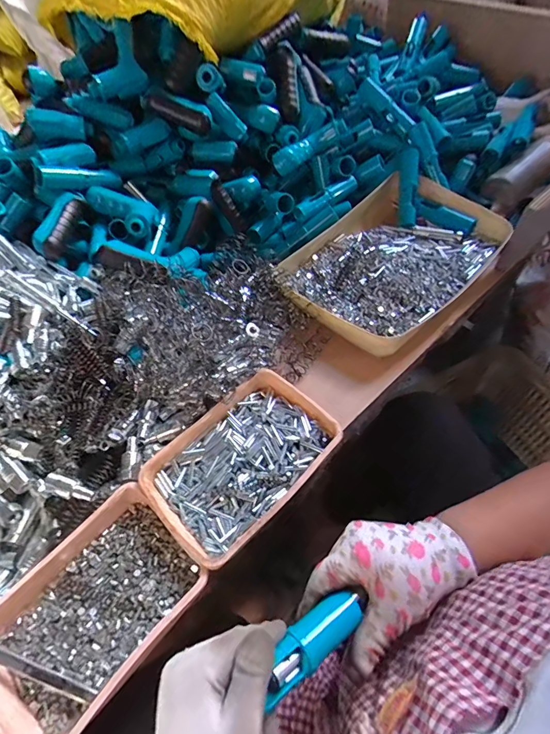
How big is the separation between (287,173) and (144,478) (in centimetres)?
51.4

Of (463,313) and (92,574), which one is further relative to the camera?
(463,313)

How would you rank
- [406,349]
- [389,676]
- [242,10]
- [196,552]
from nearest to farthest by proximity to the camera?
[389,676] → [196,552] → [406,349] → [242,10]

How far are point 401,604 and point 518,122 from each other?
80.5 centimetres

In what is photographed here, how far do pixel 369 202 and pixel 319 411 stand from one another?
42.7 cm

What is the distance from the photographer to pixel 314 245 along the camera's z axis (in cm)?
61.5

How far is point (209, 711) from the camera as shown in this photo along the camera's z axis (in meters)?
0.223

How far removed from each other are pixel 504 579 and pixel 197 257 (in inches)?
21.58

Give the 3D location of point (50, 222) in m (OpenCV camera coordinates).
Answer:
(-0.321, -0.207, 0.546)

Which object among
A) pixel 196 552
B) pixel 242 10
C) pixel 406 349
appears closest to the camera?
pixel 196 552

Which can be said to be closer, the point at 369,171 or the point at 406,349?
the point at 406,349

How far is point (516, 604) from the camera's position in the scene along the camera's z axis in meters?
0.252

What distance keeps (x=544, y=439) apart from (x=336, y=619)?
0.846m

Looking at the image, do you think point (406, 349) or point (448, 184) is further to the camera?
point (448, 184)

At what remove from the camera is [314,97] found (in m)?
0.658

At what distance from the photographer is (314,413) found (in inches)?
17.80

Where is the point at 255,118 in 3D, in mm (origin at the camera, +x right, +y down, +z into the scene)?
(-33, -422, 648)

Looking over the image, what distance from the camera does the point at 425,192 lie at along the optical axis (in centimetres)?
66.4

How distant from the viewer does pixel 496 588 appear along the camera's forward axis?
27.8 centimetres

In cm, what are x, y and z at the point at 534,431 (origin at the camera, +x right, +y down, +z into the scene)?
(61.9, 15.5, 90.9)

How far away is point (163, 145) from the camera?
0.633m

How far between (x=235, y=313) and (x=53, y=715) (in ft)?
1.524

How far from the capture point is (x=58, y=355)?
45.6 centimetres
